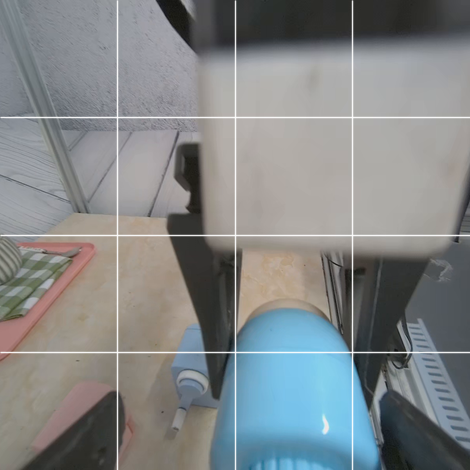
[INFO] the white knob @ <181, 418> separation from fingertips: 25 centimeters
